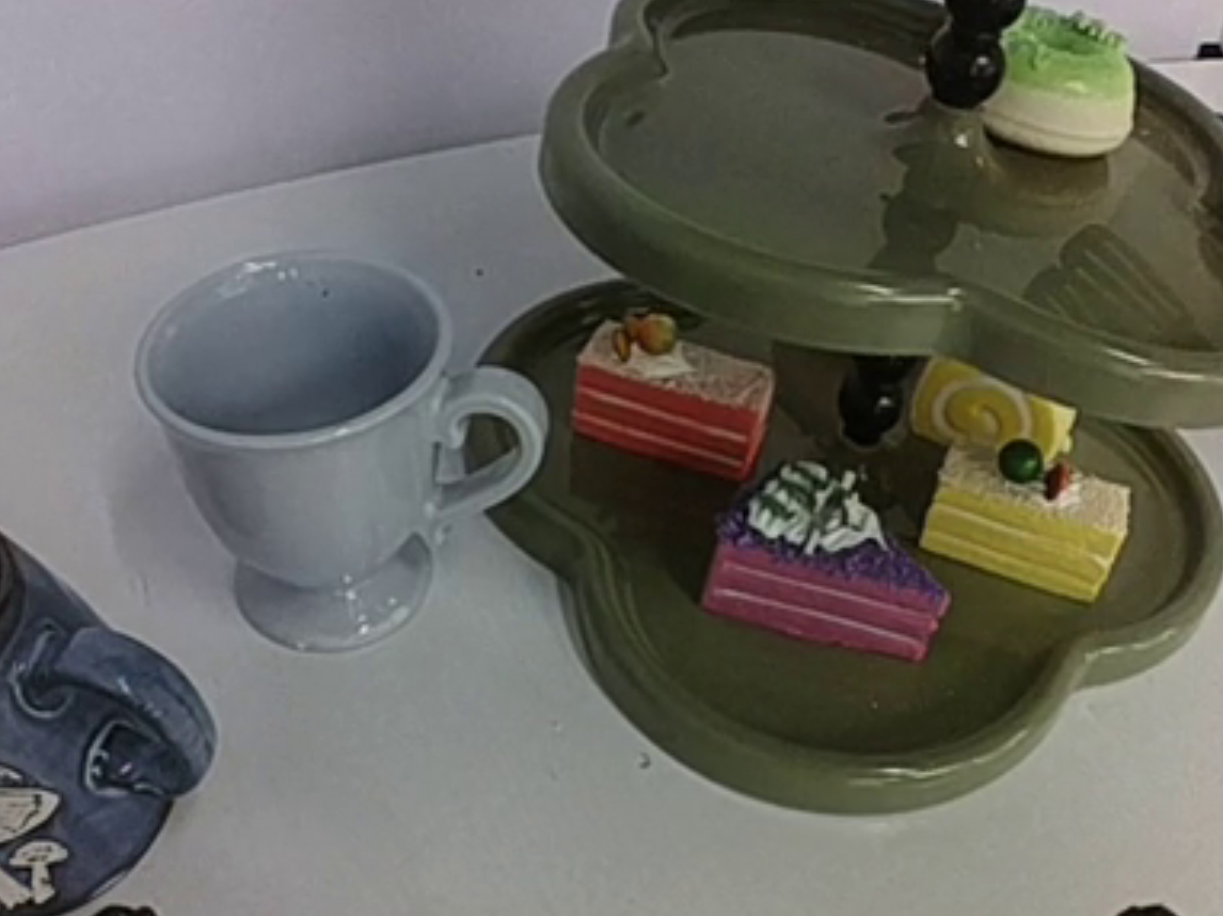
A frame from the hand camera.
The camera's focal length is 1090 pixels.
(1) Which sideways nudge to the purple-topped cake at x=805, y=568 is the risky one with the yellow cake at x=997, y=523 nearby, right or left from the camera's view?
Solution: Right
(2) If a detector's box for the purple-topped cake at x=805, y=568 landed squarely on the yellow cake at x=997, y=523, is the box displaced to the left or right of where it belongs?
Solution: Right
